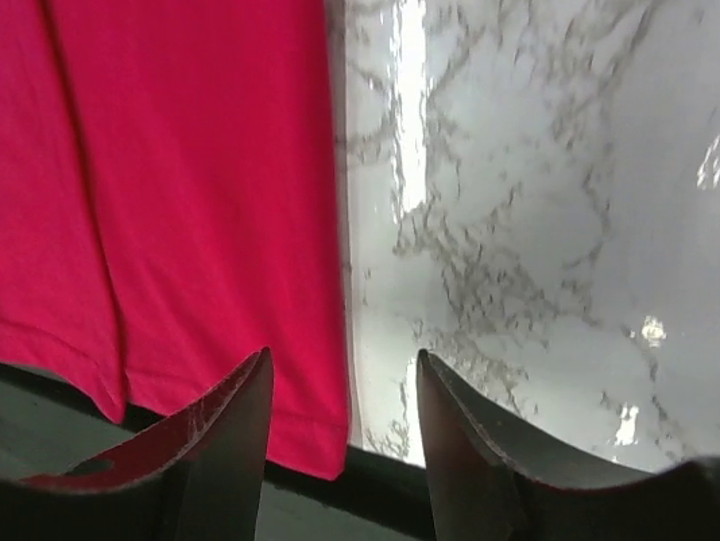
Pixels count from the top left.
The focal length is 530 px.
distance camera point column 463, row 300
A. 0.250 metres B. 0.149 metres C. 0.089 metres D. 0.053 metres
B. 0.149 metres

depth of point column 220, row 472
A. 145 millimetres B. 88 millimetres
B. 88 millimetres

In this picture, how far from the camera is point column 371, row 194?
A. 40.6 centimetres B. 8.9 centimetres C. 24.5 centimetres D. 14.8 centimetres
D. 14.8 centimetres

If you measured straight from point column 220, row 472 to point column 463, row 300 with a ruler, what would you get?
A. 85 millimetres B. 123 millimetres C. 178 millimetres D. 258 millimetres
A. 85 millimetres

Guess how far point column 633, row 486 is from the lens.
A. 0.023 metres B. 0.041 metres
B. 0.041 metres

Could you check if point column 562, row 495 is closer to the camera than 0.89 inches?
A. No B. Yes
A. No

